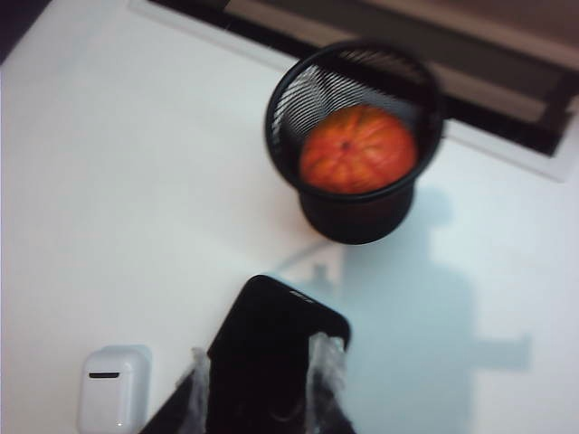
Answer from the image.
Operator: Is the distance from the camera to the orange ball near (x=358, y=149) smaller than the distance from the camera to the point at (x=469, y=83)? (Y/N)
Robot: Y.
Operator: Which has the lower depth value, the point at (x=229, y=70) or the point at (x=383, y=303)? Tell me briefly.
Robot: The point at (x=383, y=303) sits closer.
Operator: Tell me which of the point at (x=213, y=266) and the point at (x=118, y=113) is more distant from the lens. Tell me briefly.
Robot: The point at (x=118, y=113).
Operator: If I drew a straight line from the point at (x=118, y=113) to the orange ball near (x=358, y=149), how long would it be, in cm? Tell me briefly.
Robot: Roughly 24.0 centimetres.
